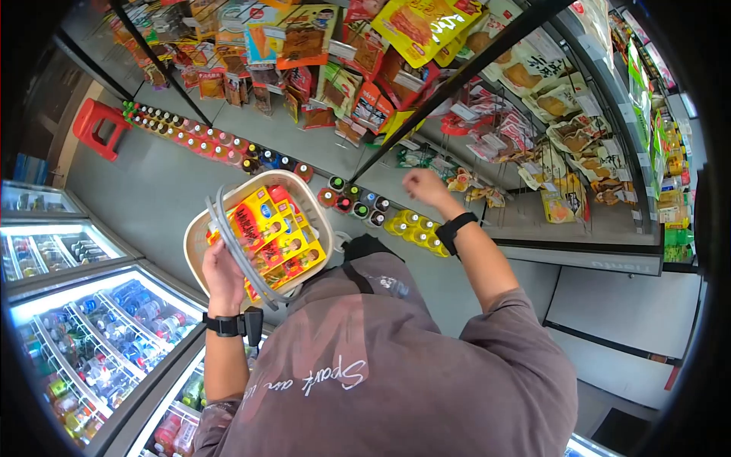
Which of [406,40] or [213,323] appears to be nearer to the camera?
[213,323]

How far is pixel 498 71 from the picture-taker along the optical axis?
1.367 feet

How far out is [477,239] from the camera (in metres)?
0.387

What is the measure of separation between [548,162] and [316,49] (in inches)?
36.49

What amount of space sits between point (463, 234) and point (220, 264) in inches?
17.24

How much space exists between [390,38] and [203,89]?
120.3cm

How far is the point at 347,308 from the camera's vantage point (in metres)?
0.333

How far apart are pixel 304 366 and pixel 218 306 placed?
177 millimetres

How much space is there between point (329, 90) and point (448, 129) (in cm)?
50.1

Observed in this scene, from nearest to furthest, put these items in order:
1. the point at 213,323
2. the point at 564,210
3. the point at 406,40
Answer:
the point at 213,323 → the point at 406,40 → the point at 564,210

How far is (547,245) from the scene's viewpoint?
92.2cm

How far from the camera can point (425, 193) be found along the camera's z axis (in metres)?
0.470

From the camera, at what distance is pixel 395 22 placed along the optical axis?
1.231 feet

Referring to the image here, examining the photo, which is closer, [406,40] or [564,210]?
[406,40]

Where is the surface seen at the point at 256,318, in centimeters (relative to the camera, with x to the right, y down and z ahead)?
(-17.1, 16.1, 34.5)

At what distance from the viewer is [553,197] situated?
0.830 metres

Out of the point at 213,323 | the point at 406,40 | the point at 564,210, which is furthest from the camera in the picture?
the point at 564,210

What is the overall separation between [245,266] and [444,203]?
0.408 meters

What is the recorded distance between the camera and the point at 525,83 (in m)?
0.424

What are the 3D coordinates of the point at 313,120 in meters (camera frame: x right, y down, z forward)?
(-0.235, -0.557, 1.164)

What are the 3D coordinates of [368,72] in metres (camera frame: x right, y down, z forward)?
(0.037, -0.517, 0.681)

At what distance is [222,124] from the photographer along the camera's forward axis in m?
1.115
